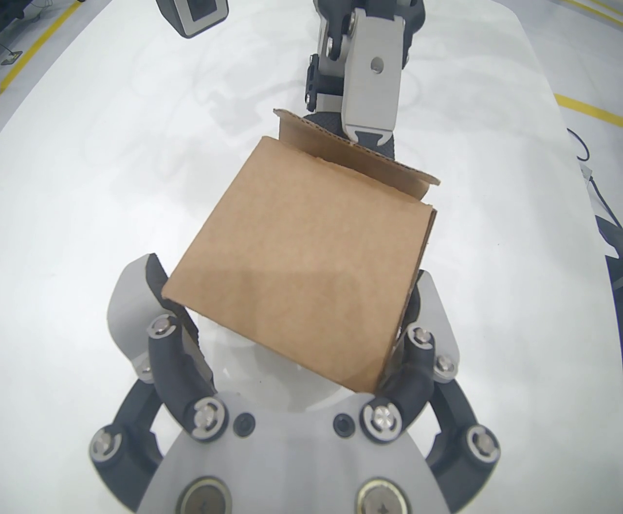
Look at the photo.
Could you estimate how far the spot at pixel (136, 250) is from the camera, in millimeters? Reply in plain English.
Looking through the camera, the spot at pixel (136, 250) is about 165 mm away.
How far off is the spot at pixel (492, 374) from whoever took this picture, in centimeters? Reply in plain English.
Relative to the camera, the spot at pixel (492, 374) sits at a depth of 15.2 cm.
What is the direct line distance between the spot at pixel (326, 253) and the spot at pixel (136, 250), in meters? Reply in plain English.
Straight-line distance, the spot at pixel (326, 253) to the spot at pixel (136, 250): 0.148 m.
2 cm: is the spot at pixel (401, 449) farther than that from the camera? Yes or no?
yes
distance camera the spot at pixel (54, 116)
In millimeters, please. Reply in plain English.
The spot at pixel (54, 116) lies at roughly 201 mm from the camera.
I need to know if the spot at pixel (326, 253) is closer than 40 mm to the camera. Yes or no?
no
